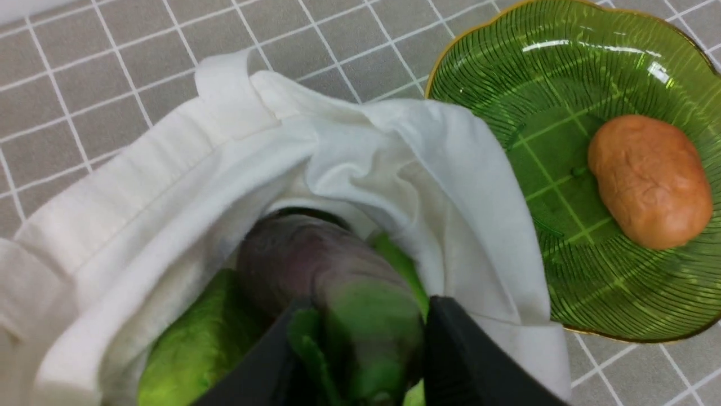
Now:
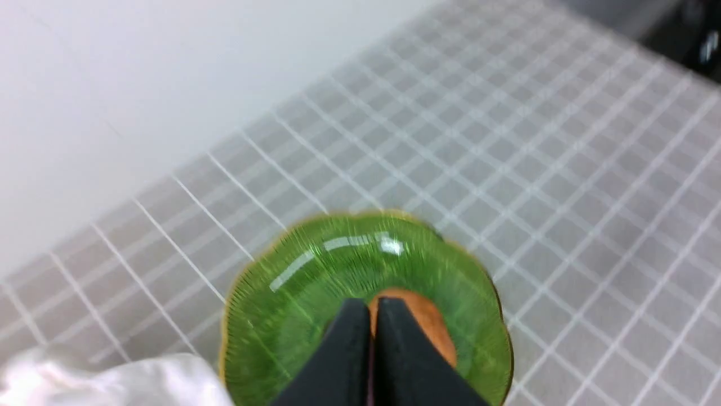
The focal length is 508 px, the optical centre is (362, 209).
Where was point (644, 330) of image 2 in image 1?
out of view
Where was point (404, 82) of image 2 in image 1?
out of view
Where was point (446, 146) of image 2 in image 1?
out of view
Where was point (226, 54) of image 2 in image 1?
out of view
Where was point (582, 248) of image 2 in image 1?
out of view
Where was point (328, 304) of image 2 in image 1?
[537, 116]
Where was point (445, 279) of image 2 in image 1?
[695, 123]
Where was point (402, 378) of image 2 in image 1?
on the gripper
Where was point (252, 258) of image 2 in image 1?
[447, 35]
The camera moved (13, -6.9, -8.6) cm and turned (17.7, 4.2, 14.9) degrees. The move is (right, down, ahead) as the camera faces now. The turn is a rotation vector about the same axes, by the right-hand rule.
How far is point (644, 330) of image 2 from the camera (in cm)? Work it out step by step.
Same point in image 1: out of view, so can't triangulate
Estimated depth ≈ 49.7 cm
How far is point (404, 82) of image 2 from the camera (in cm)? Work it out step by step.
Same point in image 1: out of view, so can't triangulate
Estimated depth ≈ 72.6 cm
